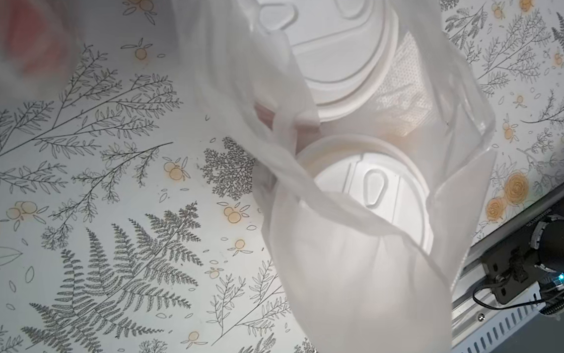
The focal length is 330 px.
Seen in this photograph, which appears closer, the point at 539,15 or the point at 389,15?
the point at 389,15

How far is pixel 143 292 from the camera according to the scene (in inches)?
12.65

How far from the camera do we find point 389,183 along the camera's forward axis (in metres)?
0.15

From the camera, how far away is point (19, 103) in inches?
12.06

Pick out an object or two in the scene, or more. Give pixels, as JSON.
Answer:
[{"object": "clear plastic carrier bag", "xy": [367, 293]}]

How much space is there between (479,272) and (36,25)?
1.431 ft

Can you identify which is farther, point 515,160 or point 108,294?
point 515,160

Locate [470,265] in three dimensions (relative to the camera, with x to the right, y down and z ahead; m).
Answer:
(0.230, 0.101, 0.364)

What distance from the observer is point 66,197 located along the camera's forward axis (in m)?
0.31

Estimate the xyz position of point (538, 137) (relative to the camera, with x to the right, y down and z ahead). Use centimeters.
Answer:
(32.6, -4.8, 37.0)

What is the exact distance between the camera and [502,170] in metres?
0.36

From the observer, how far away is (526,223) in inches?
14.61

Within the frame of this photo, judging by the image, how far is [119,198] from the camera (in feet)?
1.04

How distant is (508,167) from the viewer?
366 millimetres

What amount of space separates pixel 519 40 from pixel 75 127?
0.46 m

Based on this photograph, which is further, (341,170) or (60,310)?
(60,310)

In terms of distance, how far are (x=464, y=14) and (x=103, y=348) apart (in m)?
0.47

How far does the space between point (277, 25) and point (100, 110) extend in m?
0.21
